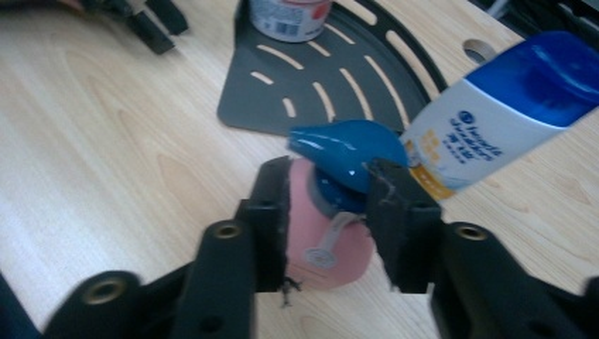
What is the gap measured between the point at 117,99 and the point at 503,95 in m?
0.29

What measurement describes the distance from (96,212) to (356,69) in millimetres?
284

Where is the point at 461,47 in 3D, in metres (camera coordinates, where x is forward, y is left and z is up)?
(0.396, -0.210, 0.158)

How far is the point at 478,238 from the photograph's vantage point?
2.71 inches

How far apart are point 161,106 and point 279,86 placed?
0.372 ft

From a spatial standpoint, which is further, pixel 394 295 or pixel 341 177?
pixel 394 295

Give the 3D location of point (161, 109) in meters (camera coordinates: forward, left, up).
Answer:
(0.280, 0.125, 0.054)

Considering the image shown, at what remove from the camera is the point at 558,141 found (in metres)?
0.35

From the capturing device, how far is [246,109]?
11.53 inches

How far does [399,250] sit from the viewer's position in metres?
0.08

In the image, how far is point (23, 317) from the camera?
19.5cm

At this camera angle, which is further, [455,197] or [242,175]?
[455,197]

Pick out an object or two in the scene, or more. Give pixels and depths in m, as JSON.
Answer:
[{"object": "pink bottle", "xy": [321, 240], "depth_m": 0.152}]

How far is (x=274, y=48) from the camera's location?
0.34m

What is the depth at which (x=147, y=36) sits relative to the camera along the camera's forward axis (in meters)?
0.28

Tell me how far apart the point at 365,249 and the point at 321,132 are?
0.245 ft

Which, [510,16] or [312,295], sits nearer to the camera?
[312,295]

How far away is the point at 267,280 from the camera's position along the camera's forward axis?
3.20 inches
